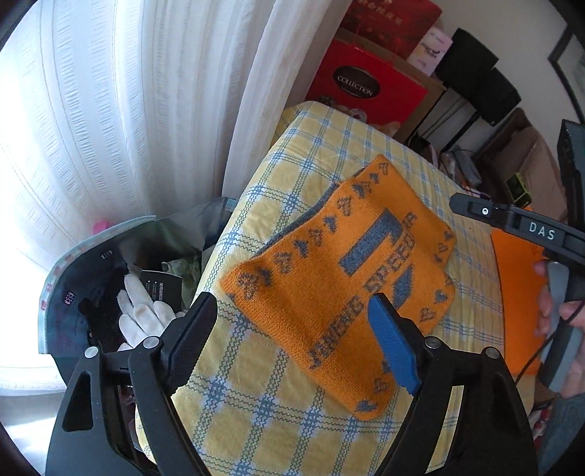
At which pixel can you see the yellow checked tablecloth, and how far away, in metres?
(294, 423), 0.102 metres

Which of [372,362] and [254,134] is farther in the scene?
[254,134]

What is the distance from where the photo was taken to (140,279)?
0.29 metres

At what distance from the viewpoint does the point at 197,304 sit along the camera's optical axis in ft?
0.29

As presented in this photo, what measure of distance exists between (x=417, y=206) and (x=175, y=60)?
286mm

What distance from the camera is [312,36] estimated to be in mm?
169

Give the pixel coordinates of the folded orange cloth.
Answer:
(342, 277)

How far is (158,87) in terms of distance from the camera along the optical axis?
7.18 inches

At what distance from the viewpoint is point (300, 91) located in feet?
1.22

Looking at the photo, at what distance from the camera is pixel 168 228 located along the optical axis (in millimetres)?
393

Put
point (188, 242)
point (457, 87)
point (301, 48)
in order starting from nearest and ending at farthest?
1. point (301, 48)
2. point (188, 242)
3. point (457, 87)

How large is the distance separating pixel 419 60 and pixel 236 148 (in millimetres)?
580

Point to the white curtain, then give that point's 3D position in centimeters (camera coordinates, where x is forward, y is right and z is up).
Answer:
[126, 124], at (18.6, -18.7, 12.7)

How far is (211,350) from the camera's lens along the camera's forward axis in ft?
0.36

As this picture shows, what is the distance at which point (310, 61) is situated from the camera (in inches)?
12.39

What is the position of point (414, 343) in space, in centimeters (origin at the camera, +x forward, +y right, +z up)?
(6.5, 4.1, -3.6)

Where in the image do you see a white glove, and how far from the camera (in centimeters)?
(141,314), 25.2 centimeters

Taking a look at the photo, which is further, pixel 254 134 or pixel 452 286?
pixel 254 134

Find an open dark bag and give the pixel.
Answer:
[107,292]

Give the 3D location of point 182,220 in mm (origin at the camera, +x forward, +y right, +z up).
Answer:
(396, -206, 32)

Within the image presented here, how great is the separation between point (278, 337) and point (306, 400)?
4.6 centimetres

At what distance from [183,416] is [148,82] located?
294 mm
